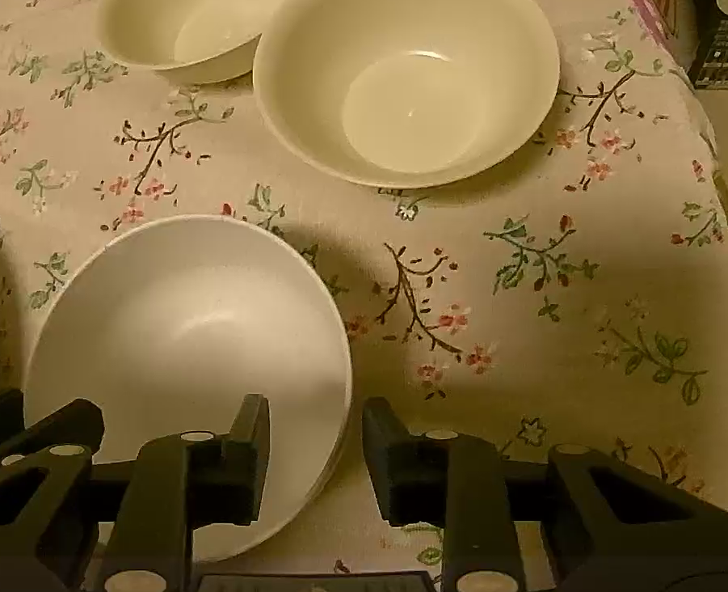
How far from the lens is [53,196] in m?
0.263

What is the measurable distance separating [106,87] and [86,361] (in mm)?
172

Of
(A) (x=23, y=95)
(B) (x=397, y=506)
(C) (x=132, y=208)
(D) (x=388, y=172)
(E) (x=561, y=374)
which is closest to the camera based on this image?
(B) (x=397, y=506)

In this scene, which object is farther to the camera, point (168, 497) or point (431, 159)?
point (431, 159)

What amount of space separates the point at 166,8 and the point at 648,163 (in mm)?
249

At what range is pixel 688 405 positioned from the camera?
7.46 inches

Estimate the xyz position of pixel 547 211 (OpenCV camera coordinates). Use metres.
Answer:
(0.072, -0.032, 0.225)

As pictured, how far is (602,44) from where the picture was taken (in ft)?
0.802

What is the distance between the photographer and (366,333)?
217mm

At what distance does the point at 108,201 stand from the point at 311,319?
0.142 metres

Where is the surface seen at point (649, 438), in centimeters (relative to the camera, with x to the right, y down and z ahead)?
(10.0, 5.0, 18.8)

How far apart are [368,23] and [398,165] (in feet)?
0.218

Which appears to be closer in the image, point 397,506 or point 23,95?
point 397,506

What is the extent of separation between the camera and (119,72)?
28.8 centimetres

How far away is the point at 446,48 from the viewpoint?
0.819 ft

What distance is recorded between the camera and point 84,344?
0.179m

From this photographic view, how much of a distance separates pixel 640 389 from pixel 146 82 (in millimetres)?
267

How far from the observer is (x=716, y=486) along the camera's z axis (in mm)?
177

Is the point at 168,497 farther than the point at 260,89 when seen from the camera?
No

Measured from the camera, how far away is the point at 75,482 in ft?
0.246

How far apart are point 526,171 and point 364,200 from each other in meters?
0.067

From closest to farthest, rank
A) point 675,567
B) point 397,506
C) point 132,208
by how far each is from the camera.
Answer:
point 675,567 < point 397,506 < point 132,208

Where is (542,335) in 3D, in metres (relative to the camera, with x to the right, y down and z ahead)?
(0.064, 0.014, 0.208)
